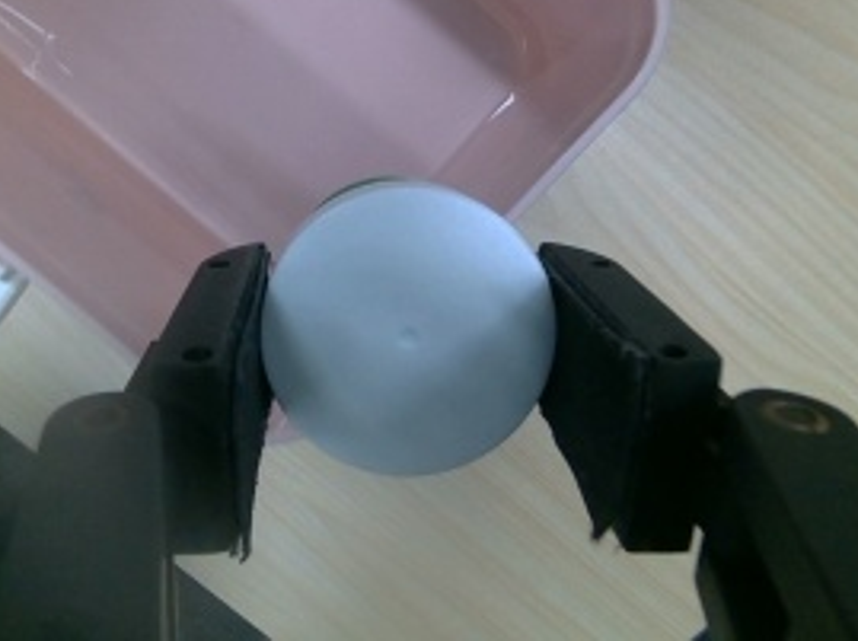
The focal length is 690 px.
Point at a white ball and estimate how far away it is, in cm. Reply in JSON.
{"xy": [409, 330], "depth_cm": 9.2}
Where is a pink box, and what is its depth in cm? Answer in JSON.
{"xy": [129, 58], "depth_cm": 28.6}
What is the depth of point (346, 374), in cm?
9.4
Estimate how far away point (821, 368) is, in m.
0.30
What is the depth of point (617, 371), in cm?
7.8
